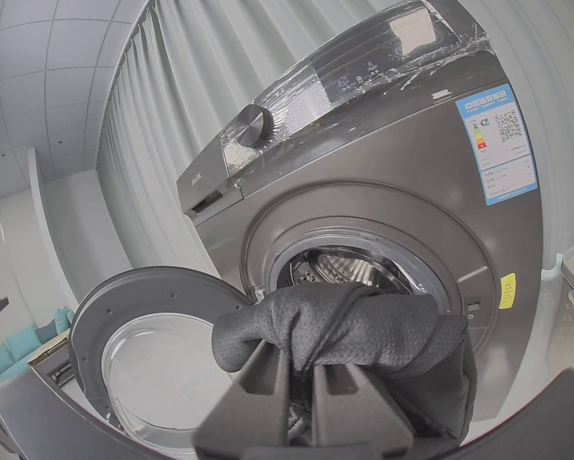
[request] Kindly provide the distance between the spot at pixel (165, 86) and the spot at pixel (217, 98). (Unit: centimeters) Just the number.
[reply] 60.5
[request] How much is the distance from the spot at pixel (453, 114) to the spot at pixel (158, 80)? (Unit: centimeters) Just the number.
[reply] 177.9
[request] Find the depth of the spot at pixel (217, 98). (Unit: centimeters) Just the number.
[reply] 87.8
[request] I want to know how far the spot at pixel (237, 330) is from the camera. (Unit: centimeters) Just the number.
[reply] 7.6
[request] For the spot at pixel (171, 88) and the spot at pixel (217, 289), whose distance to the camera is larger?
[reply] spot at pixel (171, 88)
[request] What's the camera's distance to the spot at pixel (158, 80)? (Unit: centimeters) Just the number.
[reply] 106.0
